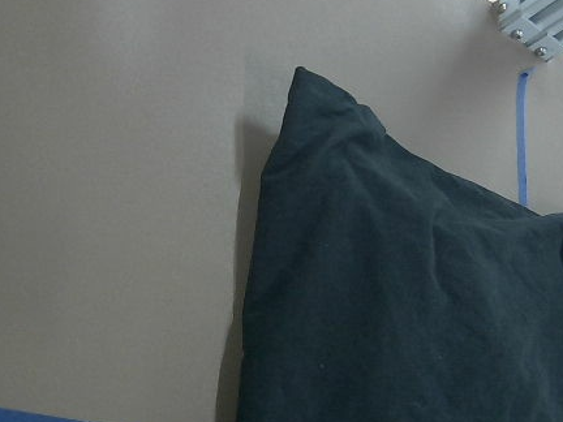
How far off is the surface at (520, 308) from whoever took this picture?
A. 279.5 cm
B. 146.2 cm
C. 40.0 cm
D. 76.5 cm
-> C
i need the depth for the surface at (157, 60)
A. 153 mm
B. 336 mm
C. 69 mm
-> B
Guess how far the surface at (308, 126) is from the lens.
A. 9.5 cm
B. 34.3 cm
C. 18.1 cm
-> B
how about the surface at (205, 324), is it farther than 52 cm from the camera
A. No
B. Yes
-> A
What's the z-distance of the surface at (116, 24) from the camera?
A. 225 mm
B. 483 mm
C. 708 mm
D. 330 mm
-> D
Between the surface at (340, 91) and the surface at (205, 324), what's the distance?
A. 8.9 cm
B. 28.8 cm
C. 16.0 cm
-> C
